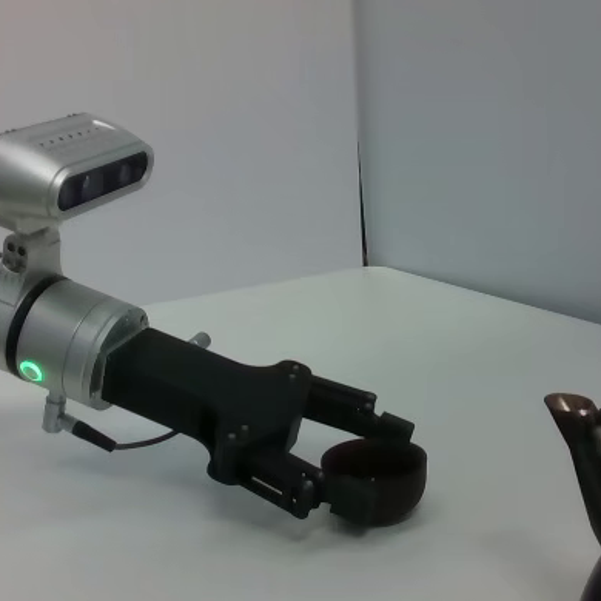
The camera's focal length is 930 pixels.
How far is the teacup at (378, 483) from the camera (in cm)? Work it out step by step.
Real size ≈ 4.8 cm
Edge pixels: (327, 483), (426, 483)
Size in the image = 426 - 327 = 99 px
Depth = focal length · real size / size in the image = 930 · 4.8 / 99 = 45.1 cm
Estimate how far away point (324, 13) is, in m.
0.924
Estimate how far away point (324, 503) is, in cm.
46.5
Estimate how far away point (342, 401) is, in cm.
46.5
